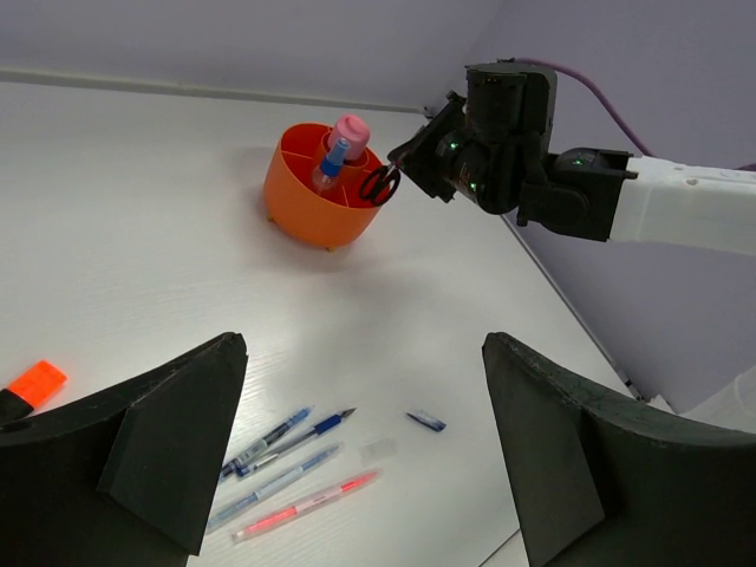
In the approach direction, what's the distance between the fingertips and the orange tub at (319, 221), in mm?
325 mm from the fingertips.
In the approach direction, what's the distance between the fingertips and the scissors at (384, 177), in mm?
369 mm from the fingertips.
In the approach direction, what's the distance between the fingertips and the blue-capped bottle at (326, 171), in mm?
339 mm from the fingertips.
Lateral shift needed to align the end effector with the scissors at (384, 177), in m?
That's 0.011 m to the right.
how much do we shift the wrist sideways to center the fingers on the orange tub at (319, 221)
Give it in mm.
Something like 66 mm to the left.
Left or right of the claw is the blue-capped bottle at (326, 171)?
Left, as far as I can tell.
